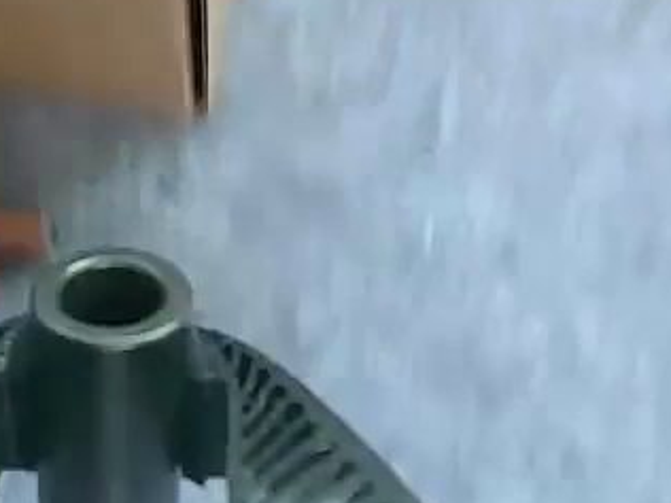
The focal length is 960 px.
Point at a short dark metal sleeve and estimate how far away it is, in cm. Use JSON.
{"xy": [102, 344], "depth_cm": 10.3}
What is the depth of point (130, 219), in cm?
20.8
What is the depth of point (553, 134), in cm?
21.1
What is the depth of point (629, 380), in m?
0.190
